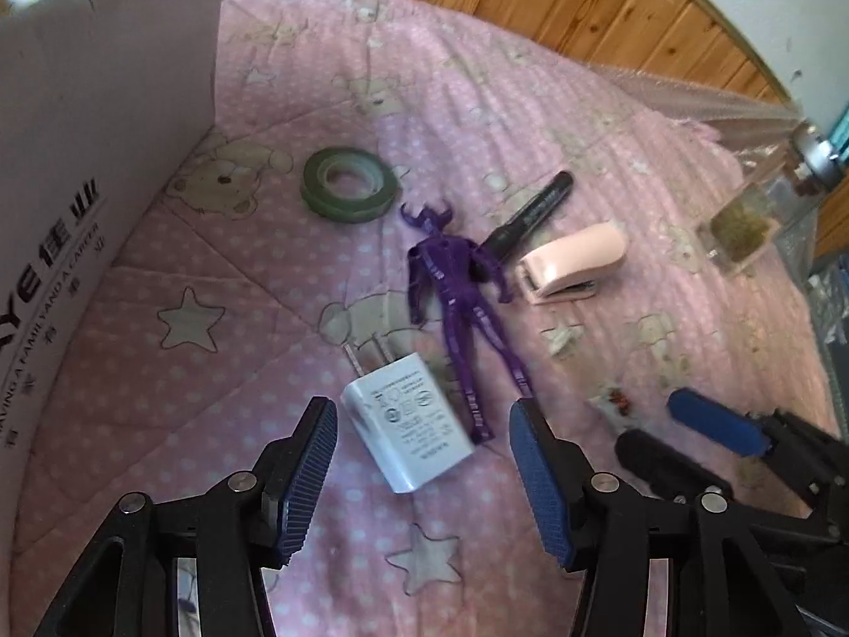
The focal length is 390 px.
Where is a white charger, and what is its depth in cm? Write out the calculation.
Location: (409, 430)
Opposite edges: (375, 370), (437, 476)
Apparent span = sqrt((437 - 375)^2 + (476 - 370)^2) = 123 px
Physical span ≈ 4.1 cm
Distance from the camera = focal length * physical span / apparent span = 390 * 4.1 / 123 = 13.0 cm
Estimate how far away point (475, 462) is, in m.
0.146
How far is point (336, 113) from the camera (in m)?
0.222
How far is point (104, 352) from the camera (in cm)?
11.5
